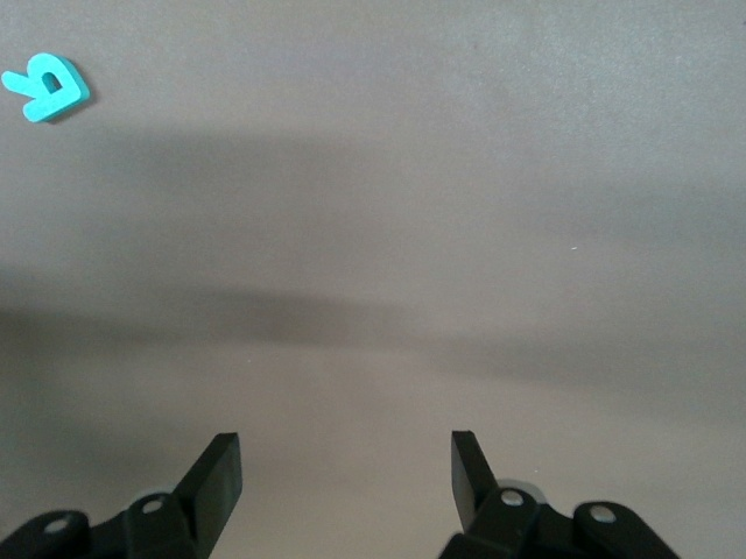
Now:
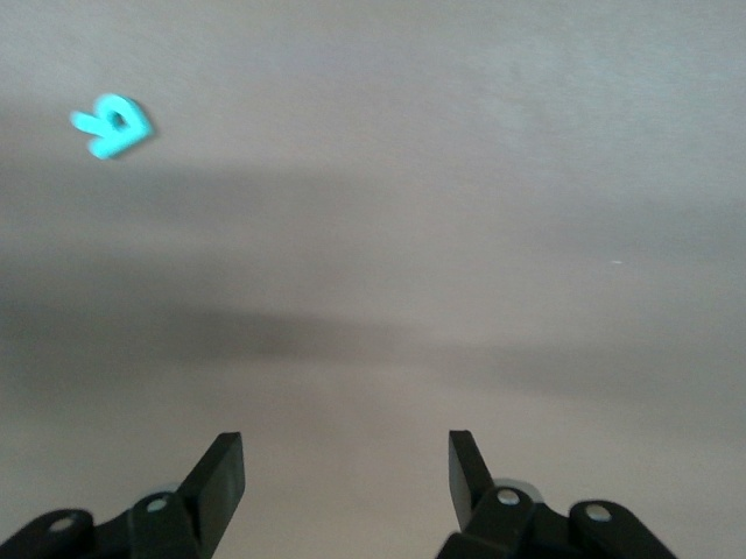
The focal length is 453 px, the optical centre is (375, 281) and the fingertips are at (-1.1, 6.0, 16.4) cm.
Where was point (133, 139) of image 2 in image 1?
[69, 103]
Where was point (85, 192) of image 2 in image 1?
[20, 158]
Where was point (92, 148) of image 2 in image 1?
[24, 111]
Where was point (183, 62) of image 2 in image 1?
[122, 19]
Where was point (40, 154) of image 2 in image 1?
out of view
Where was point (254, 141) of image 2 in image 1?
[204, 109]
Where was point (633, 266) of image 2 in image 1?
[593, 252]
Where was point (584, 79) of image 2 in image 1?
[547, 57]
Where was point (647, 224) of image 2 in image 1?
[607, 210]
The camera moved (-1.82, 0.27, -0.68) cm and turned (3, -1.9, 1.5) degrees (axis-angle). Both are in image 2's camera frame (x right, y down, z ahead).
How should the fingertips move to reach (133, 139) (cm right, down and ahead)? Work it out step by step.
In image 1: (69, 103)
Lens distortion: small
Without the rotation = (69, 103) rotated by (-3, 1.9, -1.5) degrees = (92, 141)
Shift in x = 92 - 133 = -41 px
Pixels from centre = 92 - 375 = -283 px
Depth = (focal length * move right - pixels from centre * move ahead) / shift = (453 * (-1.82) - (-283) * (-0.68)) / (-41) = (-824.46 - 192.44) / (-41) = -1016.9 / (-41) = 24.8 cm
Right of the camera ~ -13.4 cm
Down from the camera ~ -7.9 cm
Offset = (right, down, depth) - fingertips = (-13.4, -7.9, 24.8) - (-1.1, 6.0, 16.4) = (-12.3, -13.9, 8.4) cm
Between the fingers? no
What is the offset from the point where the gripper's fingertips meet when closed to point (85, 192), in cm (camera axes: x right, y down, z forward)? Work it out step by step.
In image 1: (20, 158)
Lens distortion: small
Without the rotation = (20, 158) rotated by (-3, 1.9, -1.5) degrees = (45, 195)
Shift in x = 45 - 85 = -40 px
Pixels from centre = 45 - 375 = -330 px
Depth = (focal length * move right - pixels from centre * move ahead) / shift = (453 * (-1.82) - (-330) * (-0.68)) / (-40) = (-824.46 - 224.4) / (-40) = -1048.86 / (-40) = 26.2 cm
Right of the camera ~ -17.0 cm
Down from the camera ~ -5.2 cm
Offset = (right, down, depth) - fingertips = (-17.0, -5.2, 26.2) - (-1.1, 6.0, 16.4) = (-15.9, -11.2, 9.8) cm
Between the fingers? no
